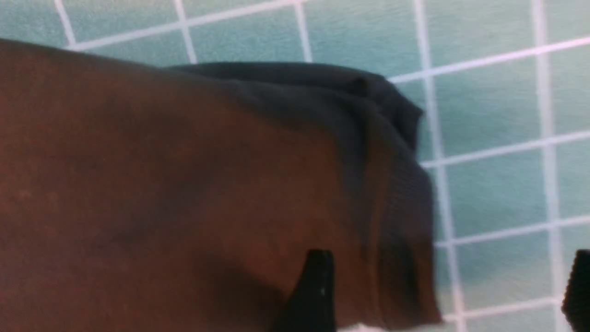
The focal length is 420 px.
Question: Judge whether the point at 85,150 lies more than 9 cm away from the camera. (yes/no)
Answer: Yes

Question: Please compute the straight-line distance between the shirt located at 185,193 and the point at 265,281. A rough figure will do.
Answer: Roughly 5 cm

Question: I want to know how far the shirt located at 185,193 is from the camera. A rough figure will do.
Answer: Roughly 18 cm

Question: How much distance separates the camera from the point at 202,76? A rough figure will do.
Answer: Roughly 17 cm

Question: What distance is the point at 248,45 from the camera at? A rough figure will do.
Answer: Roughly 17 cm

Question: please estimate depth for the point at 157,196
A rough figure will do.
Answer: Roughly 18 cm

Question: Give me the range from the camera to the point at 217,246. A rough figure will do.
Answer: Roughly 19 cm

